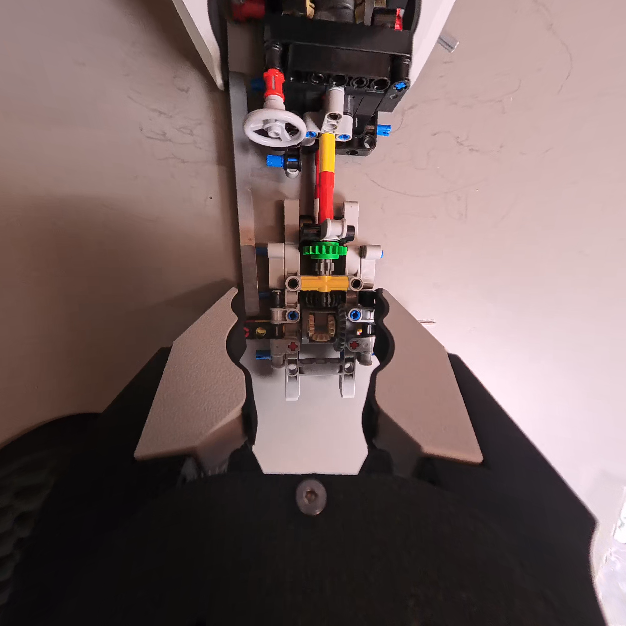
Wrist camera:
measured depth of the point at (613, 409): 7.9 inches
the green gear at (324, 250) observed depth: 4.9 inches
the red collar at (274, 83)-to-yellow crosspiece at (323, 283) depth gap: 1.5 inches
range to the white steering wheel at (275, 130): 3.9 inches
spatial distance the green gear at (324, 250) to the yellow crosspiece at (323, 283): 0.7 inches
